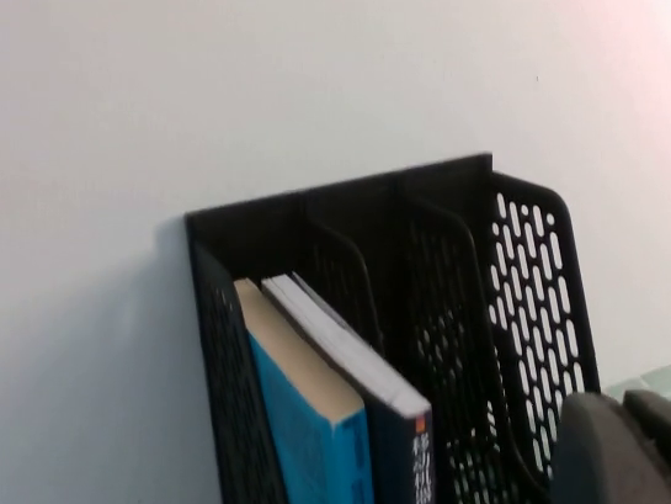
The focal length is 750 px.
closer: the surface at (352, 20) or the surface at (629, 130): The surface at (352, 20)
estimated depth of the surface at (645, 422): 0.104 m
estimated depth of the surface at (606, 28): 0.639 m
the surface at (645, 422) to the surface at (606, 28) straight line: 0.604 m
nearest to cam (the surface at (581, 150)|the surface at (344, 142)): The surface at (344, 142)
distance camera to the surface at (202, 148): 0.508 m
